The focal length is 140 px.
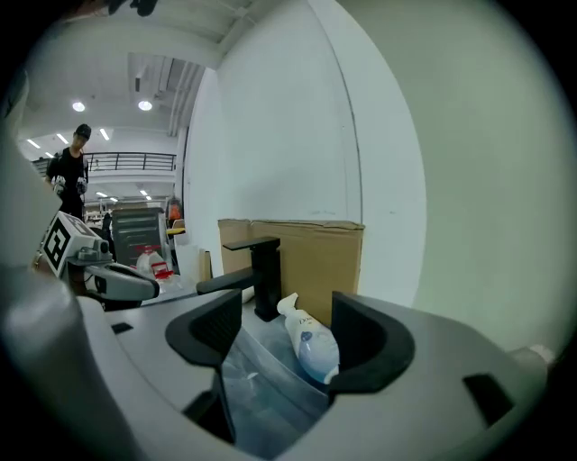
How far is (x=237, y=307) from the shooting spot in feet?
0.262

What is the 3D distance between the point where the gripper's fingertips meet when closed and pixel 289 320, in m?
0.153

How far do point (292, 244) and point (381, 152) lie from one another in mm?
228

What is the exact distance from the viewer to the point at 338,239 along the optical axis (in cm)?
21.1

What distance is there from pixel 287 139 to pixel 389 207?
0.293 metres

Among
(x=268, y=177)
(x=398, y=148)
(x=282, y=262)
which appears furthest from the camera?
(x=268, y=177)

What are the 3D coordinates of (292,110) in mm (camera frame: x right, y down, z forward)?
(15, -316, 296)

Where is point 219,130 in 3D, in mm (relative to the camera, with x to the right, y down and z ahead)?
(-409, -596, 669)

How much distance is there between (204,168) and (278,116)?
844 mm

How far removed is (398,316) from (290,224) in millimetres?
247

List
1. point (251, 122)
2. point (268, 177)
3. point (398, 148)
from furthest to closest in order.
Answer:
1. point (251, 122)
2. point (268, 177)
3. point (398, 148)

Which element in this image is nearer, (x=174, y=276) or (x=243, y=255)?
(x=243, y=255)

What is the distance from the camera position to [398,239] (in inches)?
6.13

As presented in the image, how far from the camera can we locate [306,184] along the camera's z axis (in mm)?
289

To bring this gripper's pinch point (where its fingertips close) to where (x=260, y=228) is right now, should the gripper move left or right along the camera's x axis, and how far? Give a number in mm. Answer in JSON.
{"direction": "left", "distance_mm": 66}

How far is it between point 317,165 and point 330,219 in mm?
117

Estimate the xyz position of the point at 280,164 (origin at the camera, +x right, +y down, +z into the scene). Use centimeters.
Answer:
(-1.6, -17.0, 34.0)

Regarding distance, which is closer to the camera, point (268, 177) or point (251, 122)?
point (268, 177)

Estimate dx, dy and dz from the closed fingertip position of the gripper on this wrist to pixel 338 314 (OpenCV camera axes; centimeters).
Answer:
(4.1, 0.4, -2.9)

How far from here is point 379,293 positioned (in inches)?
6.91

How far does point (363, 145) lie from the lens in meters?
0.175

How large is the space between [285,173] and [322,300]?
30.3 centimetres

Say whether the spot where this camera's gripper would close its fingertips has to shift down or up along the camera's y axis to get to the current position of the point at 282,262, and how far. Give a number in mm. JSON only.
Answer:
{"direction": "down", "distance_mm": 26}

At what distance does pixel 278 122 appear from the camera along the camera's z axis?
336 millimetres

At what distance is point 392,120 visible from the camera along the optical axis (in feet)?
0.447

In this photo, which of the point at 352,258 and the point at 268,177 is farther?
the point at 268,177

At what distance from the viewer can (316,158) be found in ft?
0.872
